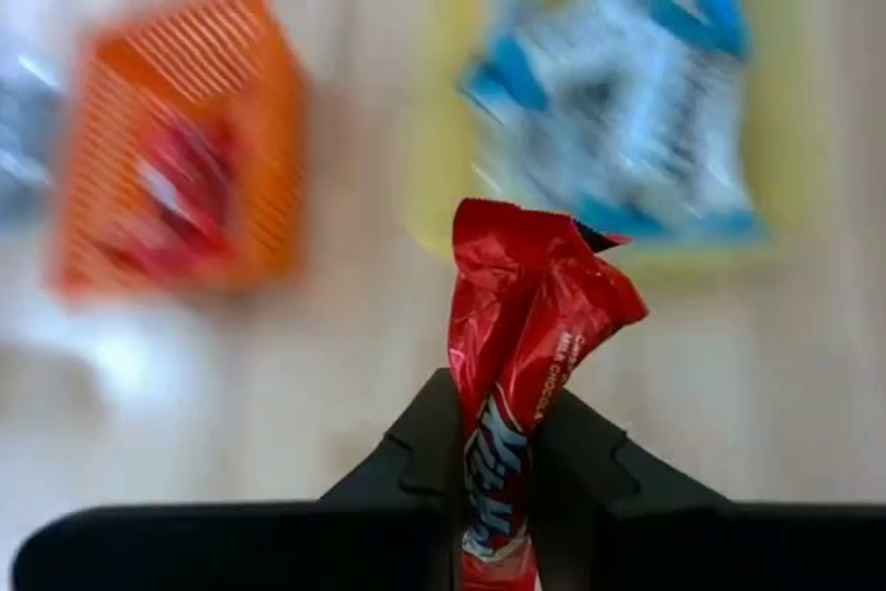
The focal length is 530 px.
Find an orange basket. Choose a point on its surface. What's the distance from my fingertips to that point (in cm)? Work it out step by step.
Where the fingertips would meet: at (492, 393), depth ≈ 11.0 cm
Orange basket: at (196, 63), depth ≈ 29.4 cm
Forward = object depth - fingertip depth = 29.4 - 11.0 = 18.4 cm
Right of the fingertips ≈ -14.8 cm
Down from the fingertips ≈ -15.1 cm
Total distance = sqrt(forward^2 + right^2 + down^2) = sqrt(18.4^2 + (-14.8)^2 + (-15.1)^2) = 28.0 cm
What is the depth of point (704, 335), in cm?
20.8
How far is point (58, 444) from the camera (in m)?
0.293
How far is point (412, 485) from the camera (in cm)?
6.2
